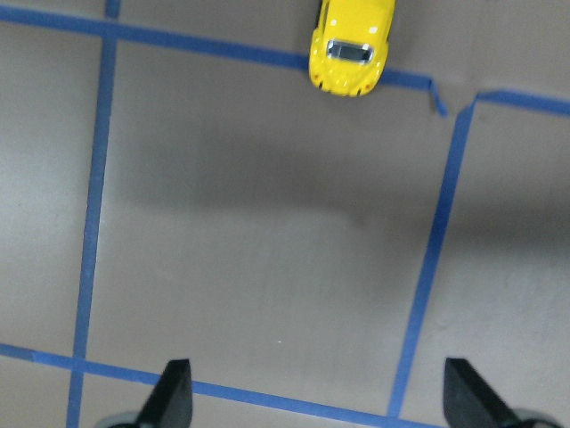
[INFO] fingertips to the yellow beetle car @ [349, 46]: 0.182 m
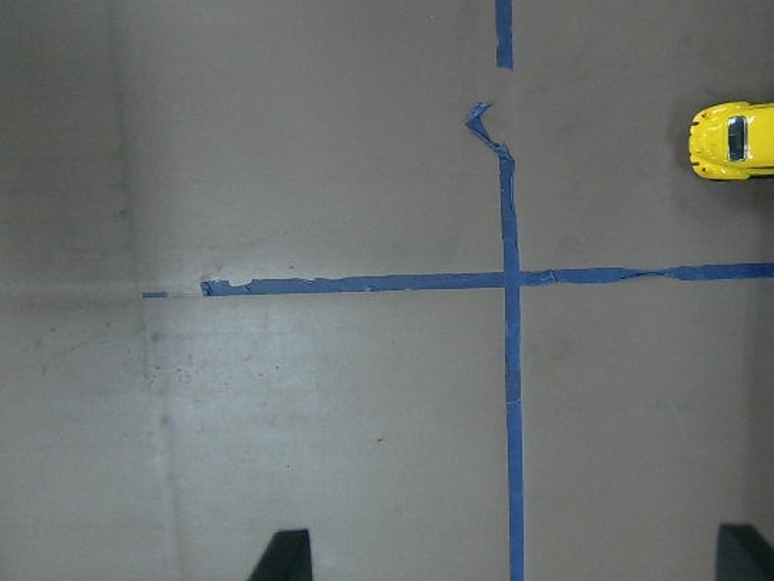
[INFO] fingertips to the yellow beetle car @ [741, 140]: 0.318 m
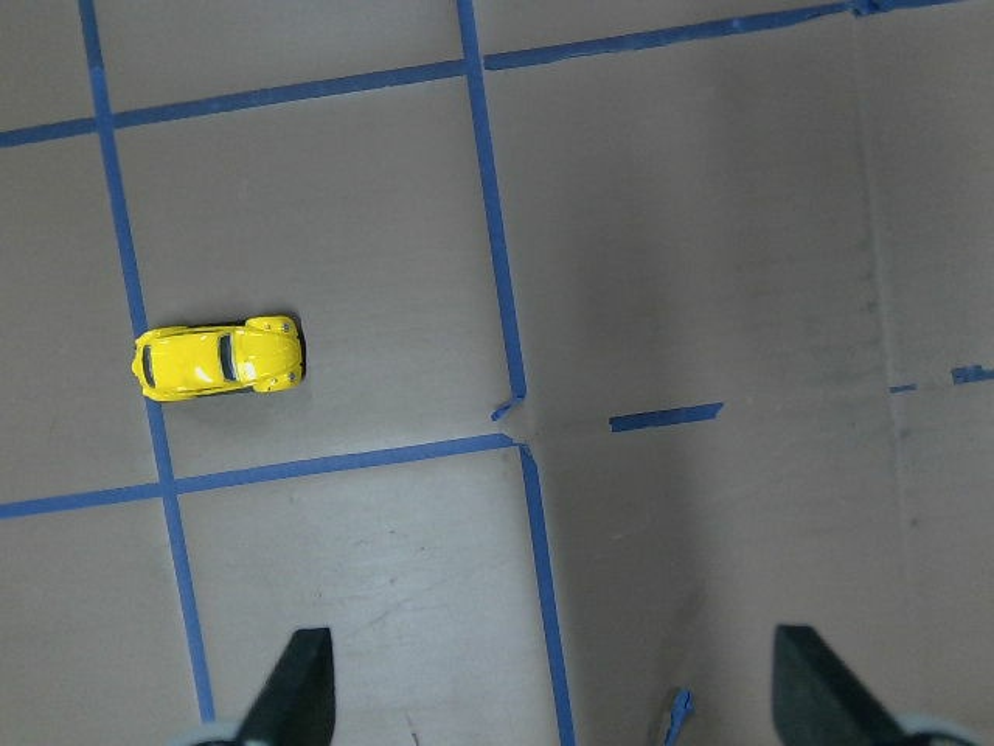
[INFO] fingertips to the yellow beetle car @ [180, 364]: 0.364 m
